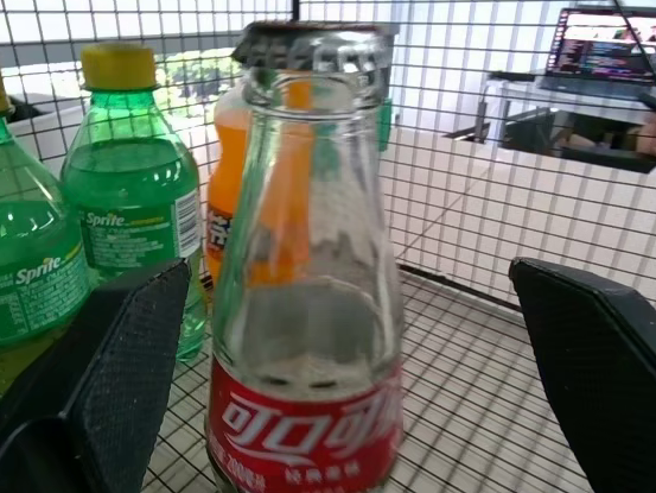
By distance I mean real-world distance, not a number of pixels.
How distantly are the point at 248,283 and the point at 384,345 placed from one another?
36mm

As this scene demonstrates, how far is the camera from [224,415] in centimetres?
11.7

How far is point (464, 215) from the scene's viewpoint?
497mm

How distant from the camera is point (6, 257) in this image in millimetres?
163

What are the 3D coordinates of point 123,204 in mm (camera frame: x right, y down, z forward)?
(-88, -18, 198)

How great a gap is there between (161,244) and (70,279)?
0.135 ft

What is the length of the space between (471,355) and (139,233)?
212 mm

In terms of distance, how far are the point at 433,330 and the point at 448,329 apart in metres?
0.011

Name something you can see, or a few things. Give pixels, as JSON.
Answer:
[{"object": "bottle", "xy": [310, 285]}]

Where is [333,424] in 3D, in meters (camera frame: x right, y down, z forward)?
(0.001, 0.042, 0.110)

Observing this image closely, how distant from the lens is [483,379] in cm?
28.0

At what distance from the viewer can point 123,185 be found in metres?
0.198

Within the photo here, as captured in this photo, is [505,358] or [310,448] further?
[505,358]

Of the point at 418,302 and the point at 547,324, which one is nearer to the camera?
the point at 547,324

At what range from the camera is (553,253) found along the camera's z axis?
1.368 feet

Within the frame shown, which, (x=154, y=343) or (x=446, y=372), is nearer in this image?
(x=154, y=343)

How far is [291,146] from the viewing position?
0.098m

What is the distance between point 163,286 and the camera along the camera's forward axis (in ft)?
0.272
